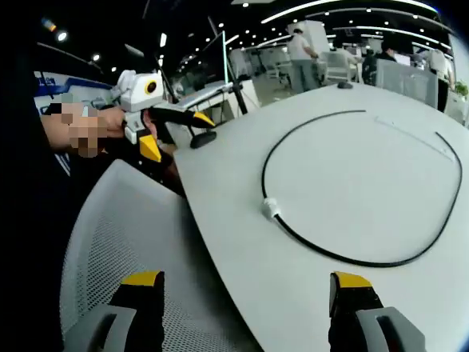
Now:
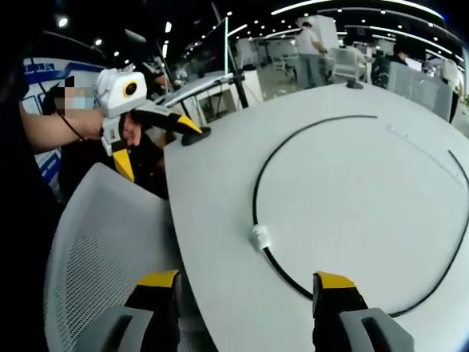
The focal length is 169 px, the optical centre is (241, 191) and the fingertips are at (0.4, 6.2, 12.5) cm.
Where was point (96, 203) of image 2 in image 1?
[117, 195]
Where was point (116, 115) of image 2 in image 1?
[137, 110]
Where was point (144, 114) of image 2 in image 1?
[161, 112]
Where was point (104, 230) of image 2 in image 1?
[126, 219]
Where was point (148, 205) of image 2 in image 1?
[166, 199]
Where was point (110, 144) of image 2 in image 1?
[135, 132]
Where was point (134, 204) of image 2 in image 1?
[153, 198]
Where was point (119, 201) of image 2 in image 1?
[138, 194]
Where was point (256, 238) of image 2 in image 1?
[267, 208]
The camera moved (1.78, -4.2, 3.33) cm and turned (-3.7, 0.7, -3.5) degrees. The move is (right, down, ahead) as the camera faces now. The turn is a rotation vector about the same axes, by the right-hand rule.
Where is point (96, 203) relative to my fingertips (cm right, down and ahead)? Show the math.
Match in image 1: (117, 195)
Lens distortion: too large to triangulate
Estimated depth: about 19.7 cm
Right of the camera: about -23.3 cm
Down from the camera: about 1.9 cm
Offset = (right, down, depth) - fingertips = (-23.3, 1.9, 19.7) - (0.4, 6.2, 12.5) = (-23.7, -4.3, 7.2) cm
If I closed now, would that point be between the fingertips? no
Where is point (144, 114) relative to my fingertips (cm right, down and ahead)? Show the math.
Match in image 1: (161, 112)
Lens distortion: too large to triangulate
Estimated depth: about 22.1 cm
Right of the camera: about -15.7 cm
Down from the camera: about -12.5 cm
Offset = (right, down, depth) - fingertips = (-15.7, -12.5, 22.1) - (0.4, 6.2, 12.5) = (-16.1, -18.7, 9.6) cm
If I closed now, would that point be between the fingertips? no
